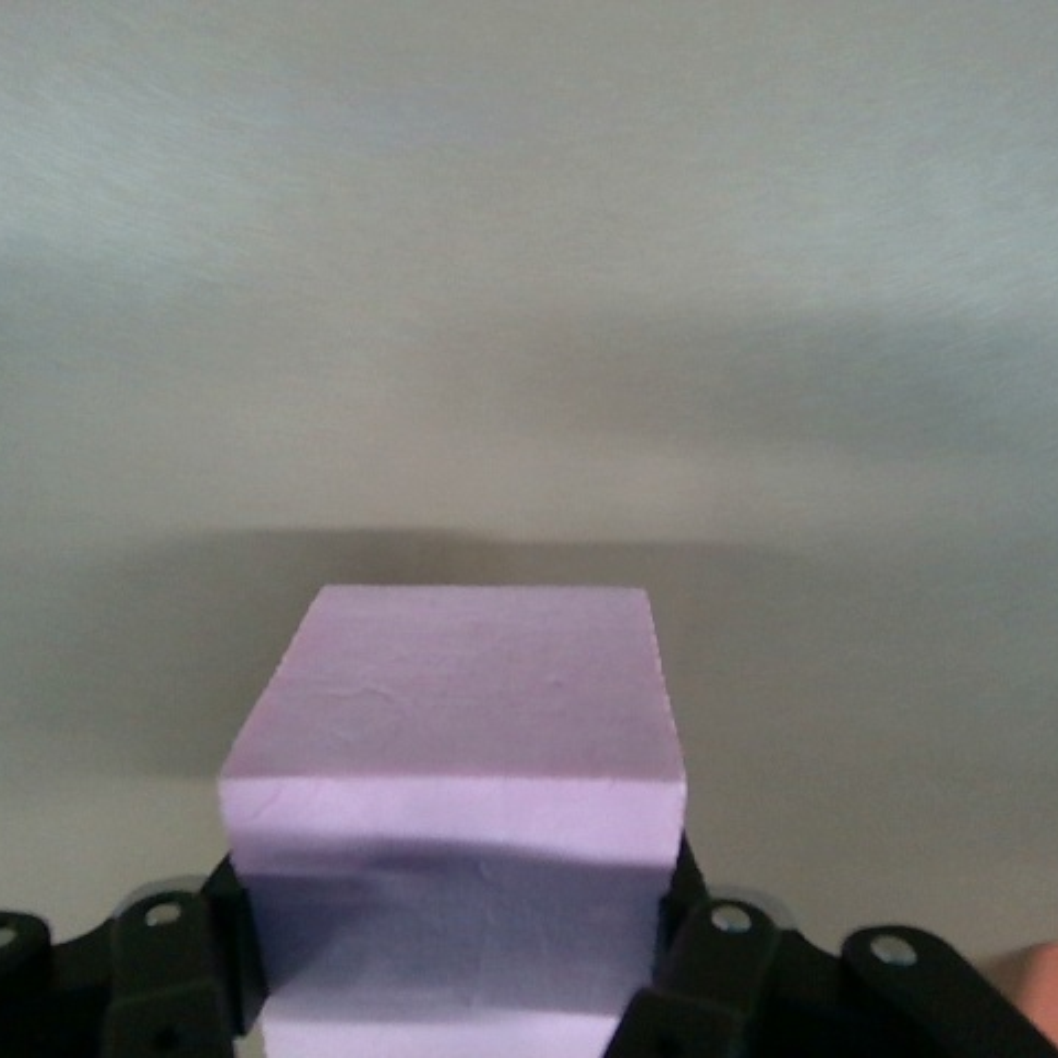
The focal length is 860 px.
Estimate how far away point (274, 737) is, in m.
0.120
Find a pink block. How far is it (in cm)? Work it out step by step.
Location: (452, 783)
Edges: (225, 822), (682, 822)
Size in the image = 682 - 225 = 457 px
Actual size ≈ 6.2 cm
Depth = focal length × actual size / size in the image = 860 × 6.2 / 457 = 11.7 cm
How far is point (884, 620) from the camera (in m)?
0.235
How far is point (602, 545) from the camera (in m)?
0.225
